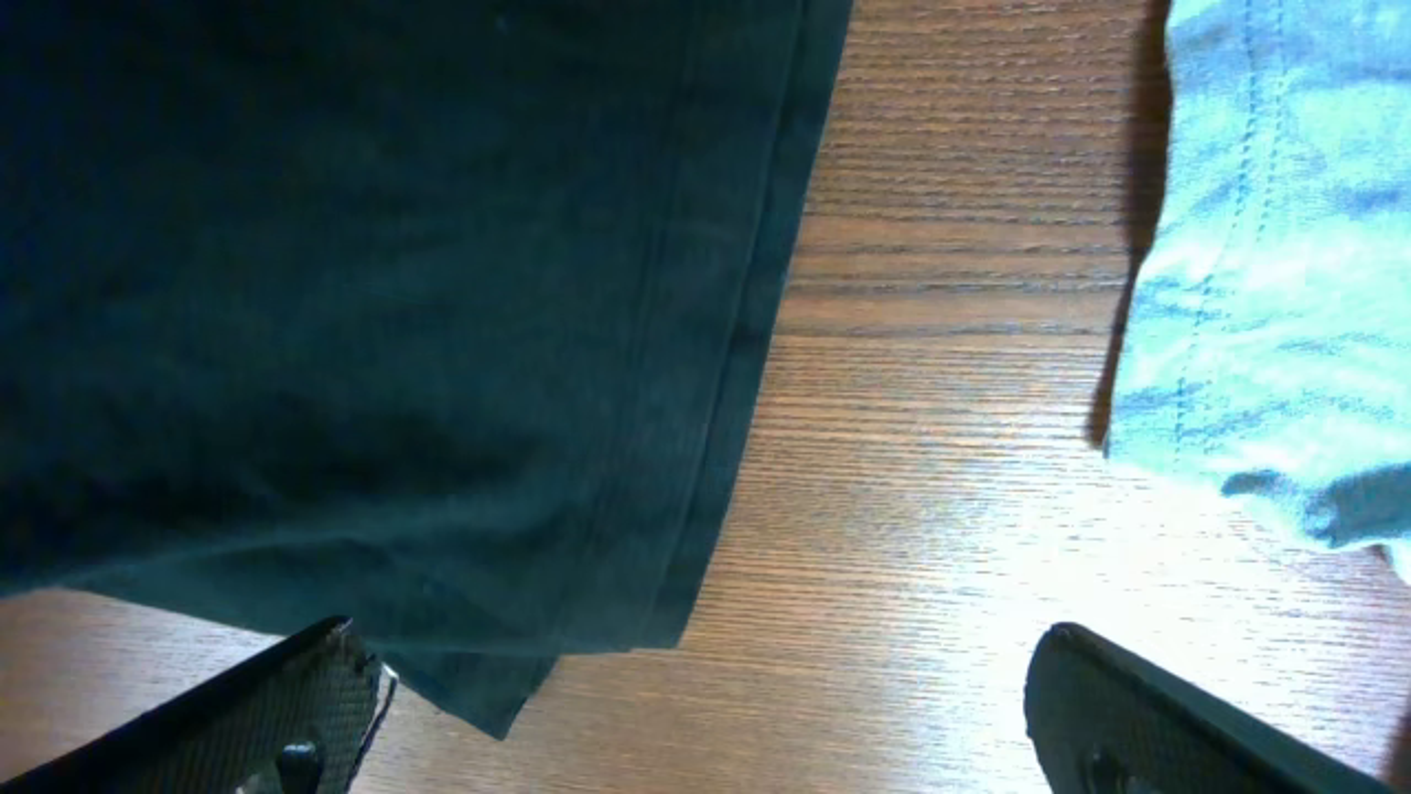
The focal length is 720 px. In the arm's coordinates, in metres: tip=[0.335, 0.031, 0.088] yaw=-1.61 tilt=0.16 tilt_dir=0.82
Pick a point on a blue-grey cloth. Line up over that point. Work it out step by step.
Blue-grey cloth: at (1262, 400)
Where the gripper would land: (747, 412)
Gap right in the picture ≈ 0.120 m
Gap up in the picture ≈ 0.011 m
Picture right, in the arm's axes = (cos(yaw), sin(yaw)) = (cos(-1.61), sin(-1.61)) = (-0.039, -0.999)
Picture up, in the arm's axes = (-sin(yaw), cos(yaw)) = (0.999, -0.039)
Move = gap right × picture right + gap up × picture up = 0.120 × (-0.039, -0.999) + 0.011 × (0.999, -0.039) = (0.006, -0.120) m
Goal = tip + move = (0.335, 0.031) + (0.006, -0.120) = (0.341, -0.089) m
Length of the move = √(0.006² + (-0.120)²) = 0.120 m
Lined up before moving (within 0.02 m)? 0.120 ≥ 0.02, so no
